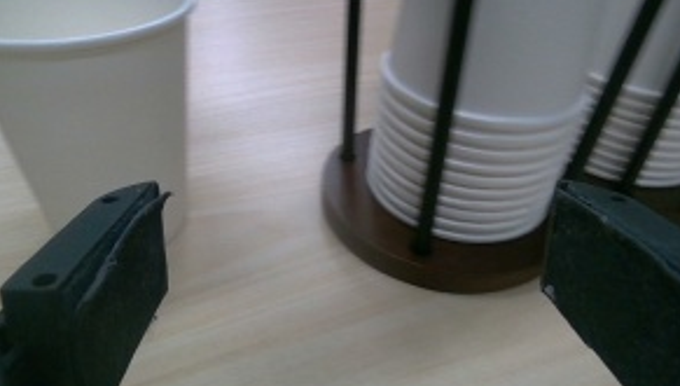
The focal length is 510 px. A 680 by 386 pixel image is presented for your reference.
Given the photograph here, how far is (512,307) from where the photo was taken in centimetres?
18.9

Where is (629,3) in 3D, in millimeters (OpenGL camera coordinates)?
(113, 75, -204)

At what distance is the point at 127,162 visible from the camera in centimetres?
16.6

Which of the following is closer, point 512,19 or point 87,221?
point 87,221

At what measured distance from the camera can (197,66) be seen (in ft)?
1.101

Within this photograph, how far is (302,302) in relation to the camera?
0.182 meters

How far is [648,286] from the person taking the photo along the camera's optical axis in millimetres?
74

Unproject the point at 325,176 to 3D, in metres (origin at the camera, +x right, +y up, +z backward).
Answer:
(-0.007, 0.007, -0.223)

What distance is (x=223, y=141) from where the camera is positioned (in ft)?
0.863

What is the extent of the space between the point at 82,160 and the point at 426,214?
11.7 centimetres

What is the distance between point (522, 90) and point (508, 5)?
2.8 centimetres

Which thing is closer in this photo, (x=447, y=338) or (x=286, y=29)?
(x=447, y=338)

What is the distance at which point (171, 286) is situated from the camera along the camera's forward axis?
183mm

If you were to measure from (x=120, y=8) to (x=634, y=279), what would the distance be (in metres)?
0.187

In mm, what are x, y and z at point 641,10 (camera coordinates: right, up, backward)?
(93, 57, -162)

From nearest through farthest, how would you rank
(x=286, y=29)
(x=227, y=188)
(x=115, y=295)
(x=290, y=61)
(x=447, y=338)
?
(x=115, y=295) < (x=447, y=338) < (x=227, y=188) < (x=290, y=61) < (x=286, y=29)

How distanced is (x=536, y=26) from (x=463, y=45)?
27mm

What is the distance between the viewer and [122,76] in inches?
5.66

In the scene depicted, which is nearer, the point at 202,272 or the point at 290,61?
the point at 202,272

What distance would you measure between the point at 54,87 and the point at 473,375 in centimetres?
15.3

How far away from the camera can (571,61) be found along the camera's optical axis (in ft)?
0.546

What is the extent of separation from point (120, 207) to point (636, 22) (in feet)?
0.538

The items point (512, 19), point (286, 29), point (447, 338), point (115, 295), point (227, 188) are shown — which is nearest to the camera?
point (115, 295)
